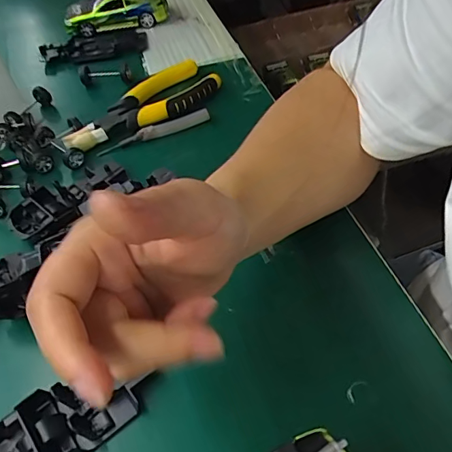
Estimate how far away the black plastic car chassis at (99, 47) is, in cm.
55.4
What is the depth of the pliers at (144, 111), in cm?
45.7
